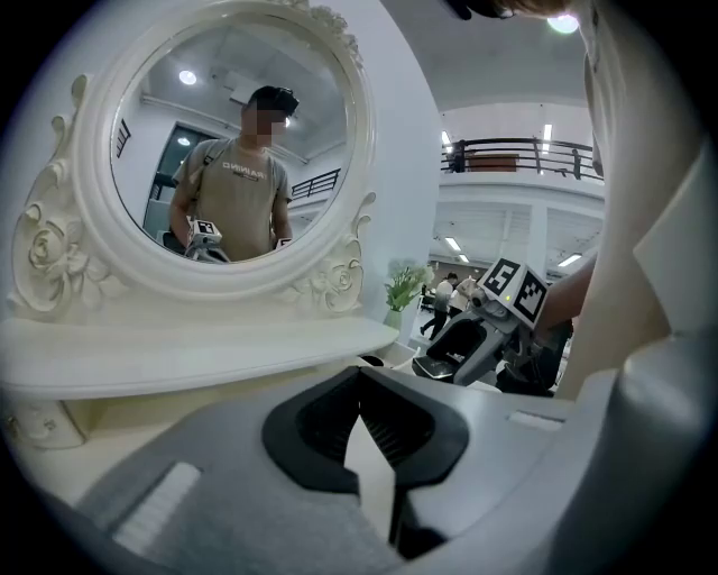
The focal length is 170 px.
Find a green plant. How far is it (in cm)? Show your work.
Pixel: (407, 276)
Endpoints: (402, 310), (413, 260)
Size in pixels = √((413 − 402)² + (310 − 260)²) = 51 px
Real size ≈ 14.4 cm
Distance = focal length × real size / size in pixels = 170 × 14.4 / 51 = 48.0 cm
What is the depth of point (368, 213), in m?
0.41
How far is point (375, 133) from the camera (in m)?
0.35
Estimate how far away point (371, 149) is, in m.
0.36
